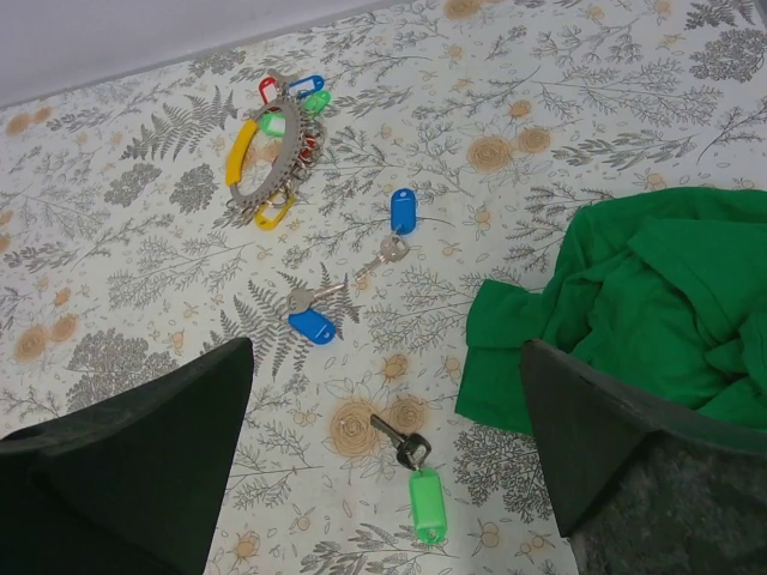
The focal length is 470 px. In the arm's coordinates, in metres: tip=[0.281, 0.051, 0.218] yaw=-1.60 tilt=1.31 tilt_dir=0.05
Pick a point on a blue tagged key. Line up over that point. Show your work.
Blue tagged key: pixel (403, 198)
Going straight down, the gripper lands at: (467, 436)
Gap right in the image: about -0.043 m
Gap up in the image: about 0.208 m
Image right, in the arm's axes = (cos(yaw), sin(yaw)) = (cos(-1.60), sin(-1.60)) = (-0.029, -1.000)
Image up, in the arm's axes = (-sin(yaw), cos(yaw)) = (1.000, -0.029)
Move = gap right * image right + gap up * image up = -0.043 * (-0.029, -1.000) + 0.208 * (1.000, -0.029) = (0.209, 0.037) m
Target = tip + move = (0.281, 0.051) + (0.209, 0.037) = (0.490, 0.088) m
Distance to move = sqrt(0.209^2 + 0.037^2) = 0.212 m
Lined up before the move (within 0.02 m)? 0.212 >= 0.02, so no
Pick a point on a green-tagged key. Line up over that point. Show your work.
Green-tagged key: pixel (427, 500)
Going straight down, the gripper lands at: (467, 436)
Gap right in the image: about -0.030 m
Gap up in the image: about -0.042 m
Image right, in the arm's axes = (cos(yaw), sin(yaw)) = (cos(-1.60), sin(-1.60)) = (-0.029, -1.000)
Image up, in the arm's axes = (-sin(yaw), cos(yaw)) = (1.000, -0.029)
Move = gap right * image right + gap up * image up = -0.030 * (-0.029, -1.000) + (-0.042) * (1.000, -0.029) = (-0.041, 0.031) m
Target = tip + move = (0.281, 0.051) + (-0.041, 0.031) = (0.240, 0.082) m
Distance to move = sqrt((-0.041)^2 + 0.031^2) = 0.051 m
Lined up before the move (within 0.02 m)? 0.051 >= 0.02, so no
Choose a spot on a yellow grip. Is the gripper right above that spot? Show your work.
Yellow grip: pixel (246, 134)
Going straight down, the gripper lands at: (467, 436)
Gap right in the image: about -0.214 m
Gap up in the image: about 0.318 m
Image right, in the arm's axes = (cos(yaw), sin(yaw)) = (cos(-1.60), sin(-1.60)) = (-0.029, -1.000)
Image up, in the arm's axes = (-sin(yaw), cos(yaw)) = (1.000, -0.029)
Move = gap right * image right + gap up * image up = -0.214 * (-0.029, -1.000) + 0.318 * (1.000, -0.029) = (0.324, 0.205) m
Target = tip + move = (0.281, 0.051) + (0.324, 0.205) = (0.605, 0.256) m
Distance to move = sqrt(0.324^2 + 0.205^2) = 0.383 m
Lined up (within 0.02 m)? 0.383 >= 0.02, so no
